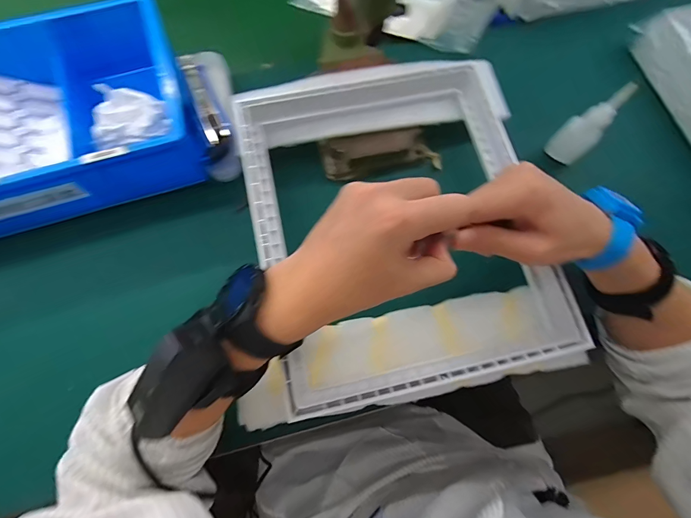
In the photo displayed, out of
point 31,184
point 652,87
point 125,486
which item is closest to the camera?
point 125,486

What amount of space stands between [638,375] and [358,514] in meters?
0.339

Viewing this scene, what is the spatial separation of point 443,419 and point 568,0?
2.029 ft

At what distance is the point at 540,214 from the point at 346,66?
30.3 centimetres

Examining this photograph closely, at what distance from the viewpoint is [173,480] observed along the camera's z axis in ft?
0.823

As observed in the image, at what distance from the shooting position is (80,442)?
0.236 meters

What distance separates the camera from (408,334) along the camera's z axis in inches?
13.34

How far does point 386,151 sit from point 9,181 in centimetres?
37.3

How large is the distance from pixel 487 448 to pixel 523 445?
9.5 centimetres

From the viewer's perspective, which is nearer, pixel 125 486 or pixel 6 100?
pixel 125 486

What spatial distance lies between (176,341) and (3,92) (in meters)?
0.431

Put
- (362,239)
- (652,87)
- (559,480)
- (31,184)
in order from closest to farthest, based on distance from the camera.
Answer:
(362,239)
(31,184)
(652,87)
(559,480)

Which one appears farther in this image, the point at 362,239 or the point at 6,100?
the point at 6,100

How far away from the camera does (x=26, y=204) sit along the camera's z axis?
34.4 centimetres

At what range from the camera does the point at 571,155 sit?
0.415 meters

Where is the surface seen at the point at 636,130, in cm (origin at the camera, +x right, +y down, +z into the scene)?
(40.8, -17.9, 47.3)

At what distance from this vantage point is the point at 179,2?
660 millimetres

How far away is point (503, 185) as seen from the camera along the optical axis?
0.238m

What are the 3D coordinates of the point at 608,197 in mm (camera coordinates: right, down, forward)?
(209, -49, 269)

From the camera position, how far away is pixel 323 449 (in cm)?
54.1

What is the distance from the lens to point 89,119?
381mm

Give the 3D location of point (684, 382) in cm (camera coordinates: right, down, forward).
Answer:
(30.4, 11.1, 30.3)
